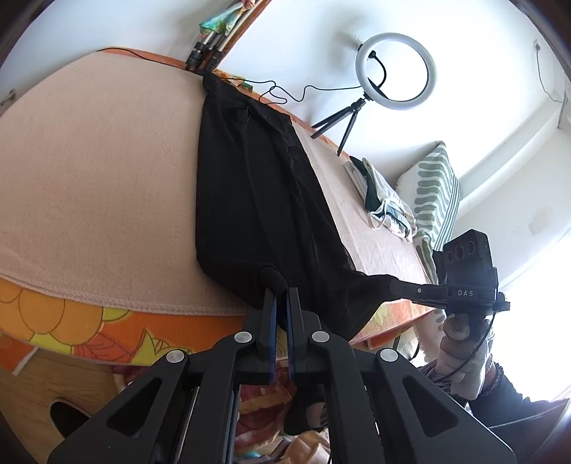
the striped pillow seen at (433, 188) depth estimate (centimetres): 75.4
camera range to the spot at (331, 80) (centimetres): 49.8
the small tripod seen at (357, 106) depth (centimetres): 50.0
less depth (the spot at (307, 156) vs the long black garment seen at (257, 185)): long black garment seen at (257, 185)
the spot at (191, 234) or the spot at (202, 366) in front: spot at (202, 366)
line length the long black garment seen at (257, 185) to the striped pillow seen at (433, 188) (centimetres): 85.5
